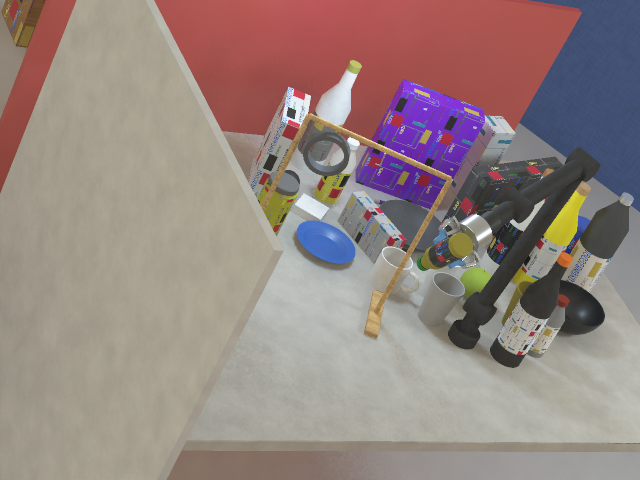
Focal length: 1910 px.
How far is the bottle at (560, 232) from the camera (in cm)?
470.7
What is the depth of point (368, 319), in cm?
416.7
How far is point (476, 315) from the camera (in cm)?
419.5
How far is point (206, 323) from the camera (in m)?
3.545
